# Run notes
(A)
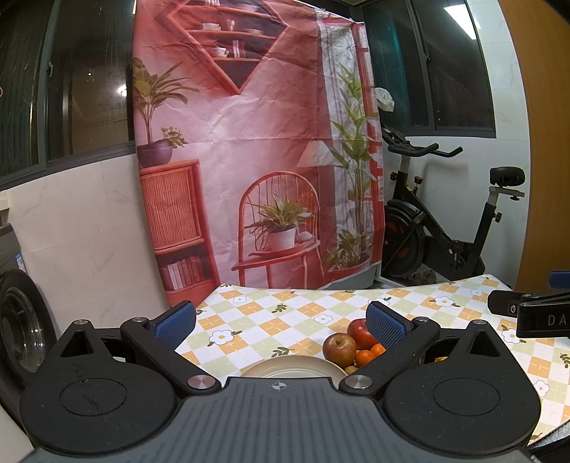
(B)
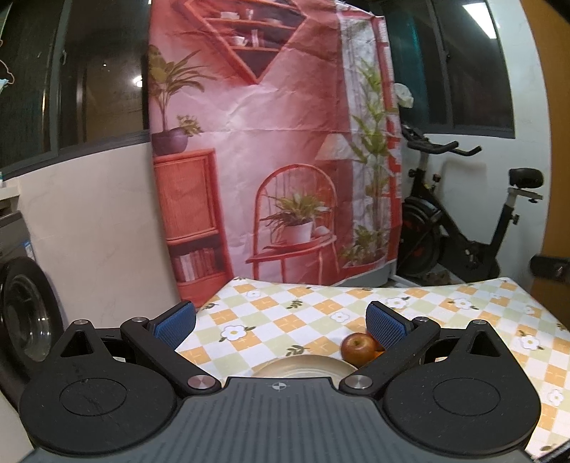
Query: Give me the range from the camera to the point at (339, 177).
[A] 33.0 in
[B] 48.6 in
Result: [B] 48.6 in
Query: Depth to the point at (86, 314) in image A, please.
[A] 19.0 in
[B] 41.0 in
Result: [B] 41.0 in
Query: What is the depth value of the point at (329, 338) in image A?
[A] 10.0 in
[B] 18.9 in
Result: [B] 18.9 in
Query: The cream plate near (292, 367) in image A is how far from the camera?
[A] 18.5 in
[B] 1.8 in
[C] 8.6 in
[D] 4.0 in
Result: [A] 18.5 in
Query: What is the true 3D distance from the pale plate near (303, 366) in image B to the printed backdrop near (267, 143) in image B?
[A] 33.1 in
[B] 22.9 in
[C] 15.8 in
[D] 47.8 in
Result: [A] 33.1 in
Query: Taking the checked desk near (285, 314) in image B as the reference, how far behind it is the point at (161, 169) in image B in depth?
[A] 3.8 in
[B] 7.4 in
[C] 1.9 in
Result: [B] 7.4 in
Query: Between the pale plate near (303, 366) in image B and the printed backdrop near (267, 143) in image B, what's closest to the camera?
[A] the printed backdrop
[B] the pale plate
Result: [B] the pale plate
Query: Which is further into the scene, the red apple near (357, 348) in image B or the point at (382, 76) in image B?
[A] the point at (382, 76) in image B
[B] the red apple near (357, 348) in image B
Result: [A] the point at (382, 76) in image B
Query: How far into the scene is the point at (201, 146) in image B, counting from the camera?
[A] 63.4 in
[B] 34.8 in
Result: [B] 34.8 in
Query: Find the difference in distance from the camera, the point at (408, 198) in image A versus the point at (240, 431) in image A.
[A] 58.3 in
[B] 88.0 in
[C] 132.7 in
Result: [A] 58.3 in
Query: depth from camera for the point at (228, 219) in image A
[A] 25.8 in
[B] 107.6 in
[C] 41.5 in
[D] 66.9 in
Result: [C] 41.5 in
